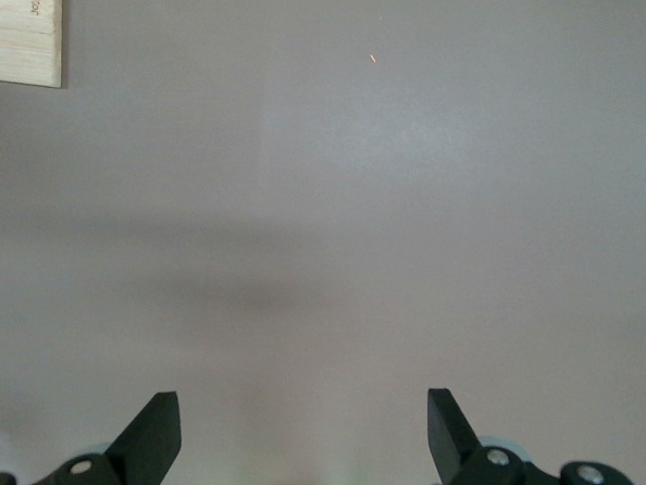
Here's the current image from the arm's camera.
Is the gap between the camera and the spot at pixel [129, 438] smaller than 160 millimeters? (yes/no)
yes
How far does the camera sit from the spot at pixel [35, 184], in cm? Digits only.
59.7
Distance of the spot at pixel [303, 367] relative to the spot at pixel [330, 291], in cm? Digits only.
12.5
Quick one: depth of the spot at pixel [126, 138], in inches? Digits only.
23.1
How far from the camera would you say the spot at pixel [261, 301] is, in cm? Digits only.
62.3
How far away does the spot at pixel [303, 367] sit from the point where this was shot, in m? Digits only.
0.640
